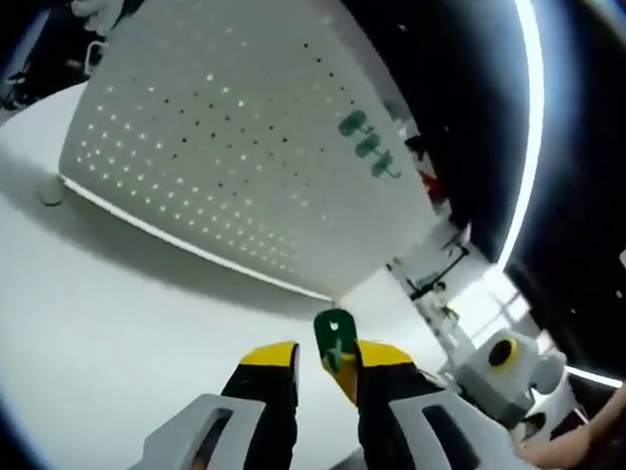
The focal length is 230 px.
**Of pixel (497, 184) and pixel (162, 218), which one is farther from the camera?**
Pixel (497, 184)

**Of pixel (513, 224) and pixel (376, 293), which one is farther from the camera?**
Pixel (513, 224)

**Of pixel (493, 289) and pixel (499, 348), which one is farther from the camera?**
Pixel (493, 289)

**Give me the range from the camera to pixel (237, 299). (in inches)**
14.1 in

